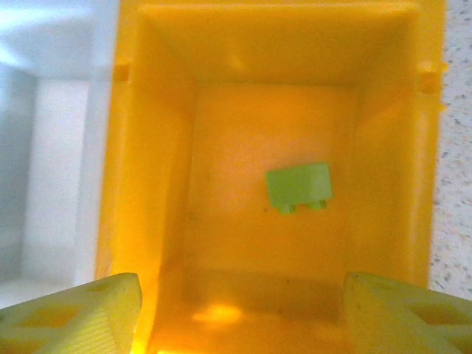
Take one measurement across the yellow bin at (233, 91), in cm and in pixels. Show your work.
Actual size ≈ 11.8 cm
Edges: (105, 177), (433, 177)
Size in the image = 433 - 105 = 328 px
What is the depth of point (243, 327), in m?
0.161
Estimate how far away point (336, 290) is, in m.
0.170
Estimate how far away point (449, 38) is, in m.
0.166
